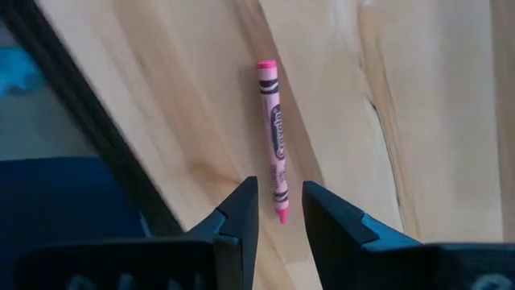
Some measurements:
The straight-line distance between the gripper tips and the single pink crayon located at [273, 130] is 0.034 m.
The black frame rail located at [89, 121] sits 0.118 m from the gripper's fingertips.
